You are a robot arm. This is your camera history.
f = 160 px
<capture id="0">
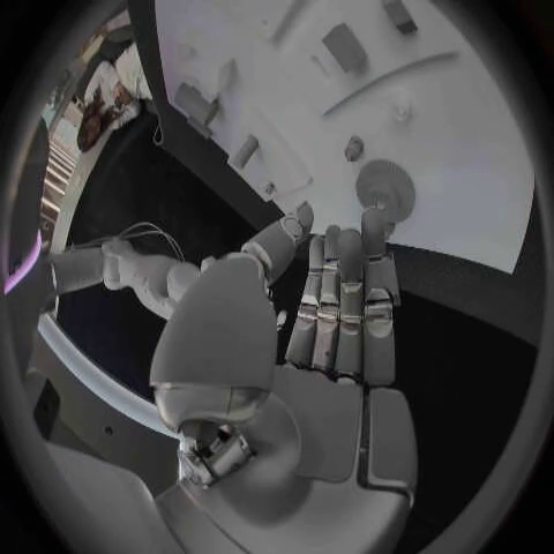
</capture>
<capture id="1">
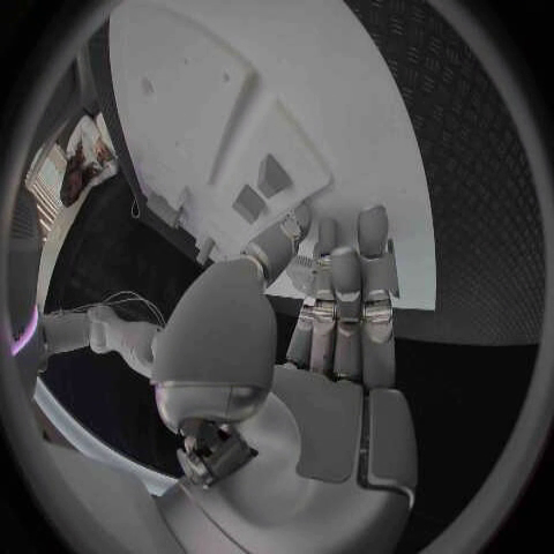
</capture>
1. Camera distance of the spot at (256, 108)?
7.4 cm
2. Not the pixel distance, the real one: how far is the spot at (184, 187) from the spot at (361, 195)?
20.1 cm
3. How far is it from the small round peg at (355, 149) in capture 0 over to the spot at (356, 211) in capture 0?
9.3 cm
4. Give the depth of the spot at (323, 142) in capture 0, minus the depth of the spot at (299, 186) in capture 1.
3.4 cm
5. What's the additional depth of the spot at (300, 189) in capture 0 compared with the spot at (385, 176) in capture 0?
12.5 cm
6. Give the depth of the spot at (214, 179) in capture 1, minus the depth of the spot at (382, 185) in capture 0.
2.6 cm
